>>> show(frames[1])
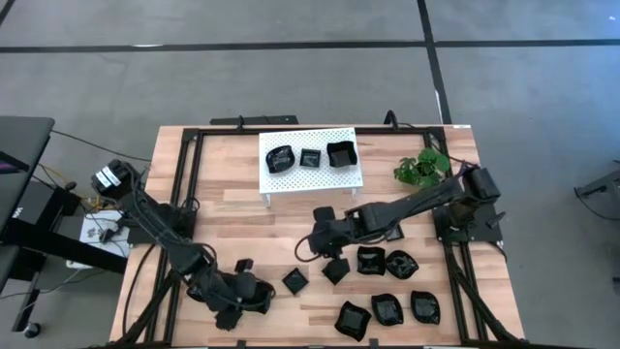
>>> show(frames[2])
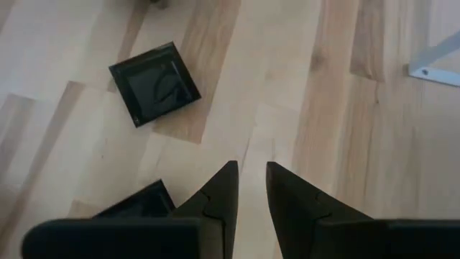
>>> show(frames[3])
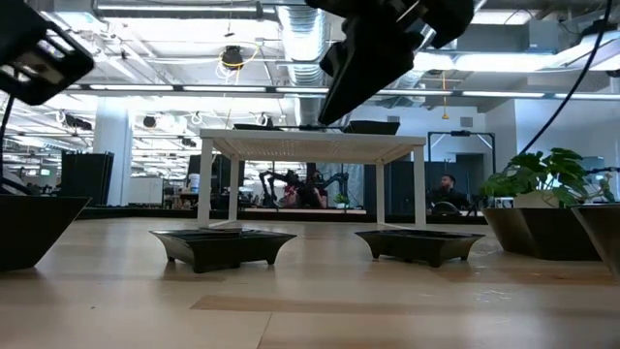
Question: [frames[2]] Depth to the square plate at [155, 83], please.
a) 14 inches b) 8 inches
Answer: b) 8 inches

